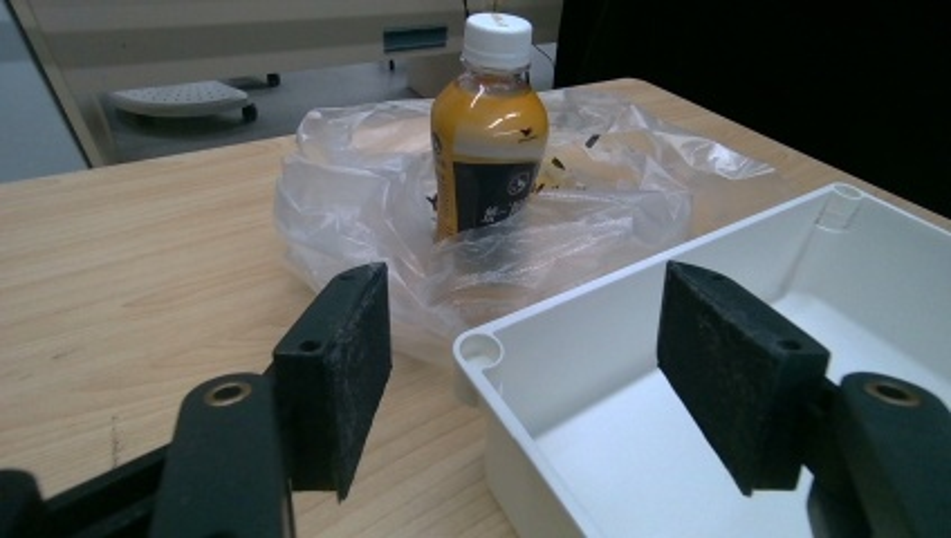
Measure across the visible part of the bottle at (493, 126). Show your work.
True span ≈ 5.5 cm
Endpoints: (431, 126), (548, 126)
Span in the image = 548 - 431 = 117 px
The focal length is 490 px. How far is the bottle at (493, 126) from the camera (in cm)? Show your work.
Distance = focal length × true span / span in the image = 490 × 5.5 / 117 = 23.0 cm
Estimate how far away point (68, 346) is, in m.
0.263
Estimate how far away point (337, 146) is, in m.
0.304
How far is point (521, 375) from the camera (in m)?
0.215
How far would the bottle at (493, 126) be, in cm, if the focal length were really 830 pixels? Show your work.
Distance = focal length × true span / span in the image = 830 × 5.5 / 117 = 39.0 cm
